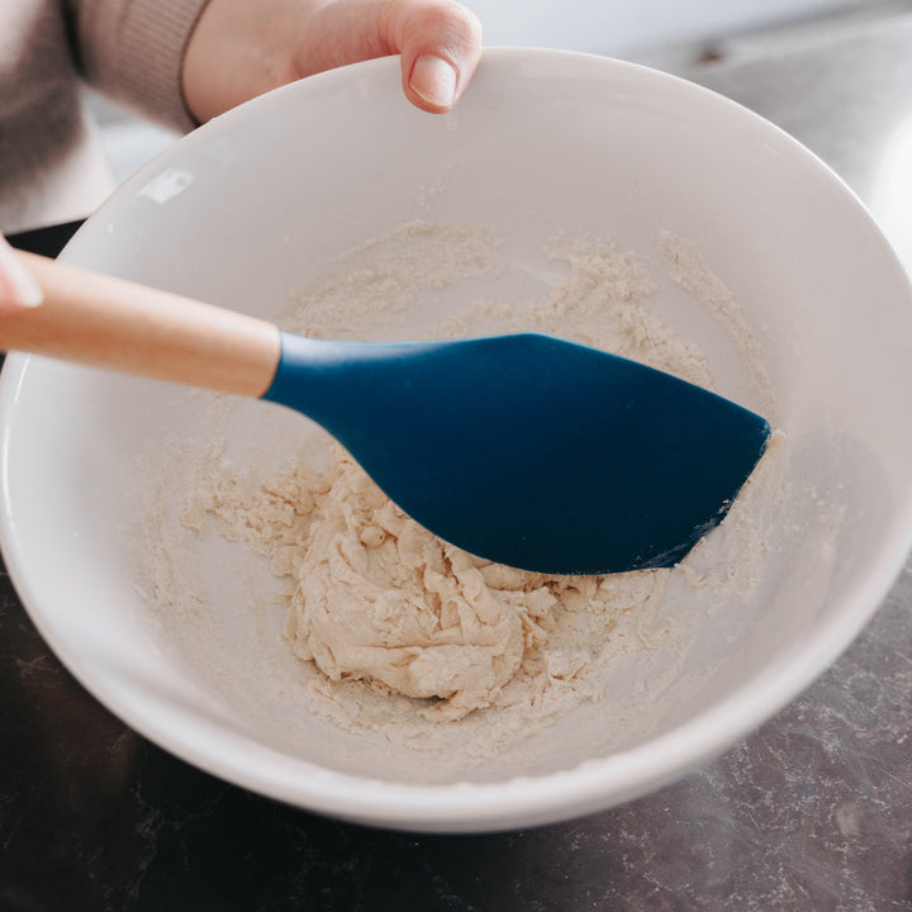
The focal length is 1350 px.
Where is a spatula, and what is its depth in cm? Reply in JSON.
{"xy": [450, 419], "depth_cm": 33.0}
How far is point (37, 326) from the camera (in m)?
0.27
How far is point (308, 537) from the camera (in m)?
0.36
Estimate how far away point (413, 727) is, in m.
0.32
